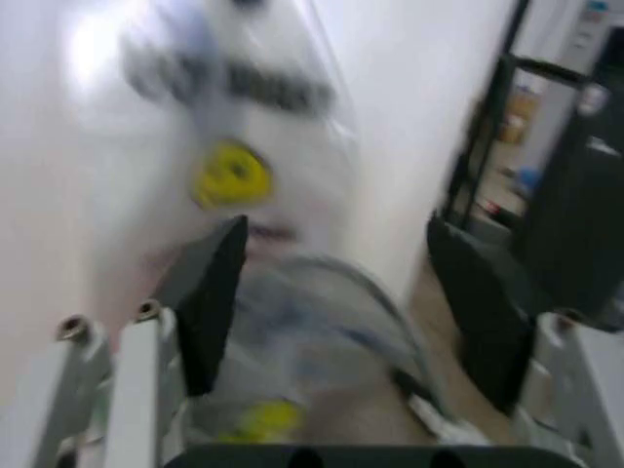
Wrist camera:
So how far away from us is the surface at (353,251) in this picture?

approximately 63 centimeters

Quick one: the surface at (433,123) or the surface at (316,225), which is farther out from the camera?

the surface at (433,123)

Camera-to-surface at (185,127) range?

approximately 31 centimeters

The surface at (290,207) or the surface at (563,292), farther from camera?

the surface at (563,292)

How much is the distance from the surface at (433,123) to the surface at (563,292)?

approximately 36 centimeters

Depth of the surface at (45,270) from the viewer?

approximately 34 centimeters

